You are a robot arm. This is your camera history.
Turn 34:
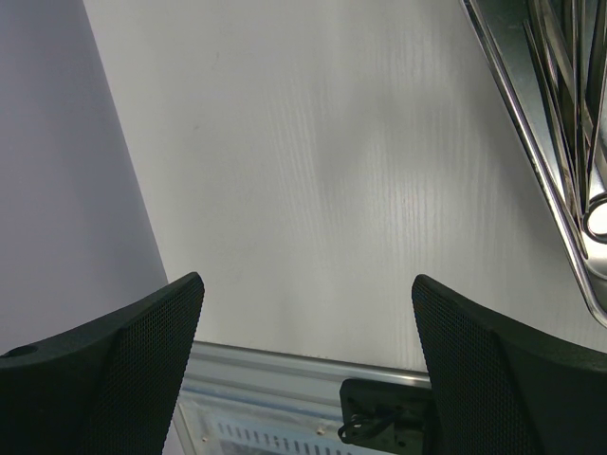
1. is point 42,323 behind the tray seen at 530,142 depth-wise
Yes.
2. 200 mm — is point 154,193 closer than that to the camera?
No.
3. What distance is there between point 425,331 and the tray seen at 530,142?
Around 137 mm.
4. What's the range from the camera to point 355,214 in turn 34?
Around 258 mm.
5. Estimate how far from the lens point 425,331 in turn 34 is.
Around 133 mm.
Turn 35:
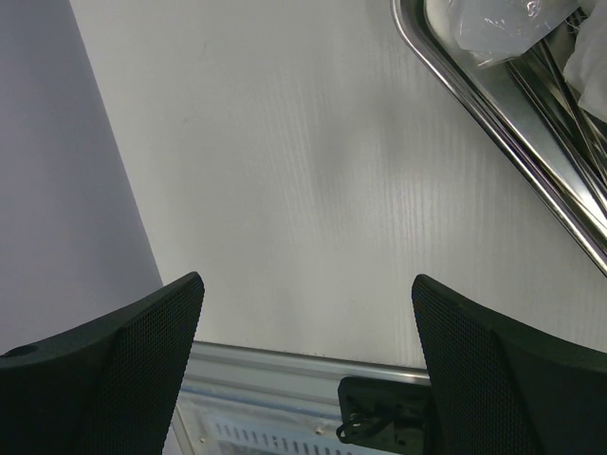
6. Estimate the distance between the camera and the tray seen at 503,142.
Around 202 mm.
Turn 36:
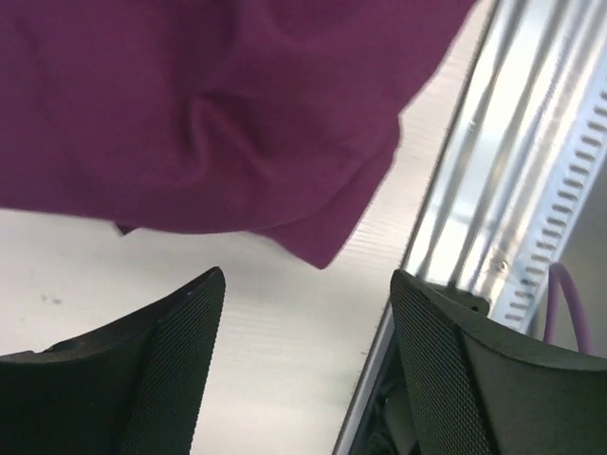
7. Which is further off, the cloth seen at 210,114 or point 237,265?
Point 237,265.
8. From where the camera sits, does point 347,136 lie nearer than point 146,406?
No.
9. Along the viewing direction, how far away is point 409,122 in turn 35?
Around 216 mm.
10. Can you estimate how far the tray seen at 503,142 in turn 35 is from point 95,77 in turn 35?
Around 291 mm.
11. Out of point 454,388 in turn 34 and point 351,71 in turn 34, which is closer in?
Point 454,388 in turn 34.
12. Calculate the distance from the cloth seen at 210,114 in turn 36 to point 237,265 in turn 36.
Around 110 mm.
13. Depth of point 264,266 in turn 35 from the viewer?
Around 296 mm.
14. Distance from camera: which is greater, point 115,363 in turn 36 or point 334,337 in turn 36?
Point 334,337 in turn 36.
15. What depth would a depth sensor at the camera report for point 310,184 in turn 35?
Around 254 mm.
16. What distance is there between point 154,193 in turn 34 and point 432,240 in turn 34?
Around 229 mm.
